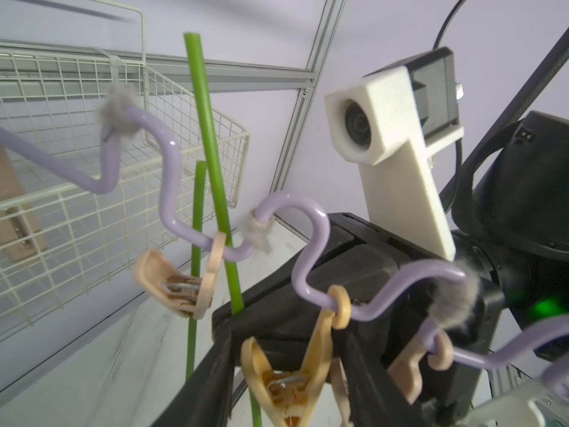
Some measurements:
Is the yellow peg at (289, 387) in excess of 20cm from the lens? no
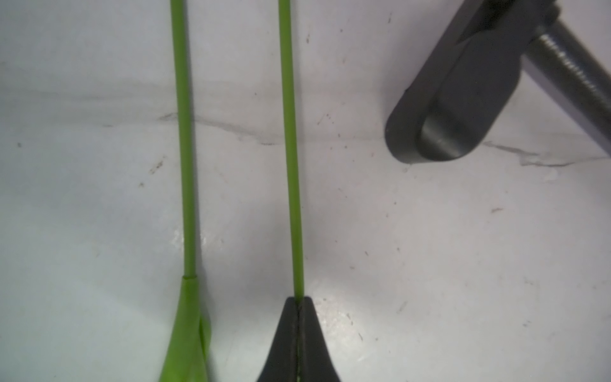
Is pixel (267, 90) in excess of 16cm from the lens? no
